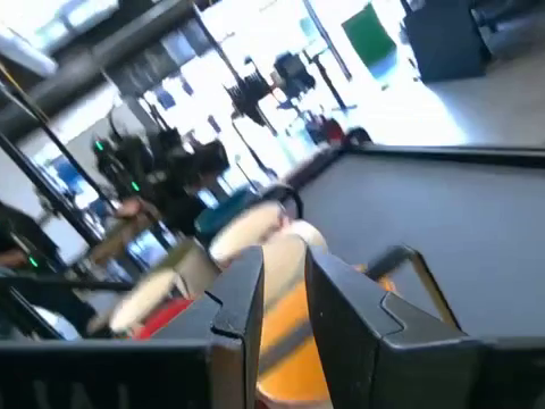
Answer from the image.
A straight line from the surface at (x=402, y=82) to the orange mug located at (x=293, y=331) would be 381.4 cm long.
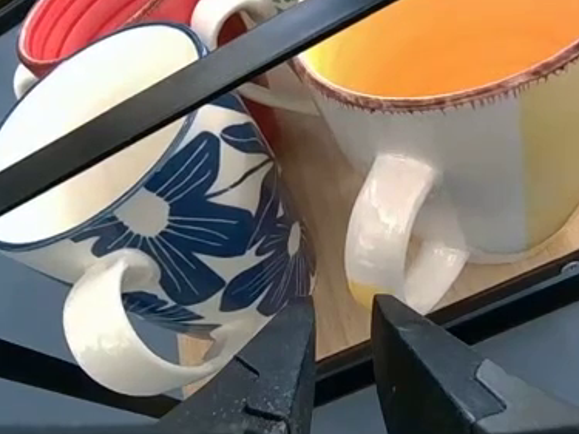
A straight line from the surface at (x=192, y=149) to the orange mug located at (x=479, y=101) would be 7.6 cm long.
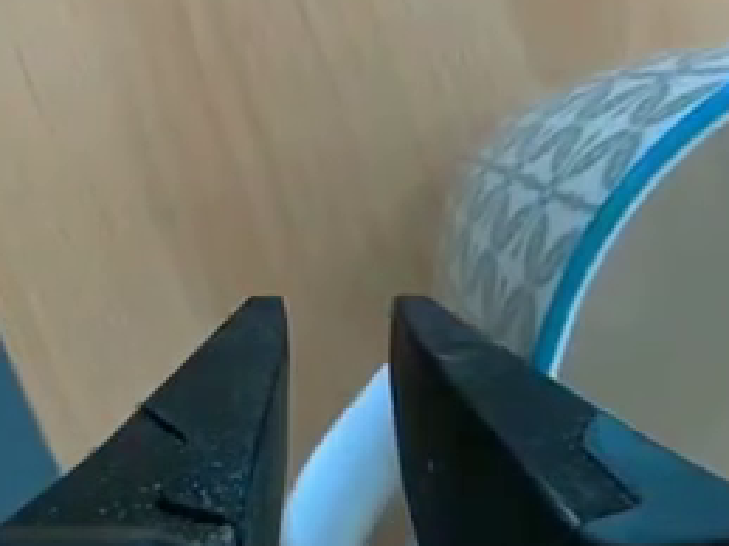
A straight line from the surface at (x=479, y=367) to the surface at (x=615, y=462) would be 1.9 cm long.
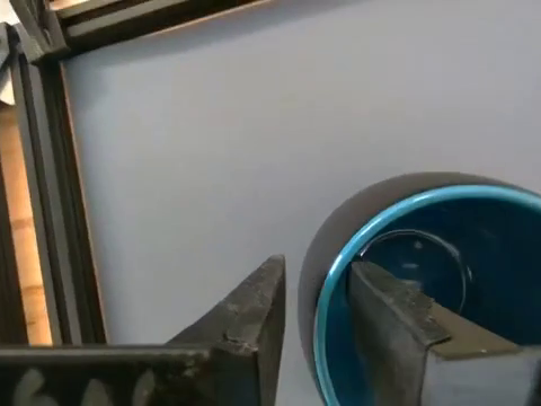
A straight line from the surface at (x=213, y=124) to the blue mug located at (x=460, y=281) would be 16.1 cm long.
